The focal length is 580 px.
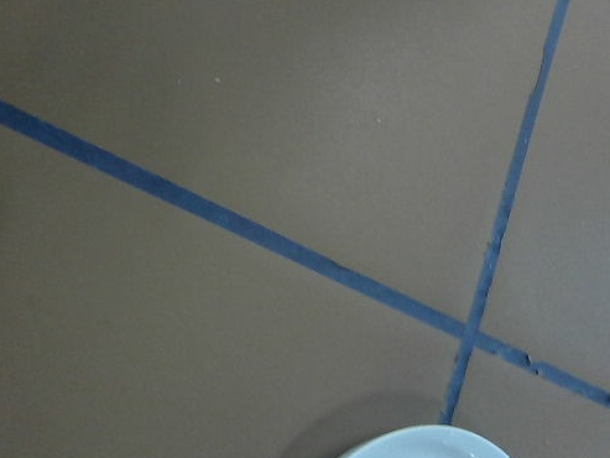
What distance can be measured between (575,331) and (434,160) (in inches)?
6.06

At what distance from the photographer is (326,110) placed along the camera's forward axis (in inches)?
12.53

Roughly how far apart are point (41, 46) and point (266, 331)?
6.85 inches

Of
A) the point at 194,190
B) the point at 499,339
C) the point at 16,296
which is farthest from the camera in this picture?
the point at 499,339

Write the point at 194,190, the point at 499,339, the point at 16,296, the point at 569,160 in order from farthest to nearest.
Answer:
the point at 569,160
the point at 499,339
the point at 194,190
the point at 16,296

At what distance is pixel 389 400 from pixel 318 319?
0.064m

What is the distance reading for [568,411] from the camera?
1.252 ft

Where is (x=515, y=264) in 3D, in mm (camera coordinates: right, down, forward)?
(132, 22, 368)

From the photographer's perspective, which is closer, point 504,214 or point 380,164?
point 380,164

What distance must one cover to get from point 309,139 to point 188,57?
0.076 metres

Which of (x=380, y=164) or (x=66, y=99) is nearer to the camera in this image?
(x=66, y=99)

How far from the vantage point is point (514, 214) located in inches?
14.57

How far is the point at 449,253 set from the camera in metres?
0.348

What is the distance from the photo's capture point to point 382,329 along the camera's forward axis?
325 mm

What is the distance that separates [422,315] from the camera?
1.105 feet

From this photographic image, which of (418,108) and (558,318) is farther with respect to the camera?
(558,318)

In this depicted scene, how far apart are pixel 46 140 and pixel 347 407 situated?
20.4 centimetres

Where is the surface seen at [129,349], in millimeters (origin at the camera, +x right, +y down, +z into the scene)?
(-82, 57, 268)

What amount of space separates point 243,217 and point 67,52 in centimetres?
11.4

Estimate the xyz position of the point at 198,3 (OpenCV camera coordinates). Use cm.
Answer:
(-5.4, -11.5, 29.1)

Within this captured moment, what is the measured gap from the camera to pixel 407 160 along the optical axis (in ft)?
1.112

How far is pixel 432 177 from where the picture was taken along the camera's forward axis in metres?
0.345

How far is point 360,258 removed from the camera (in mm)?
322
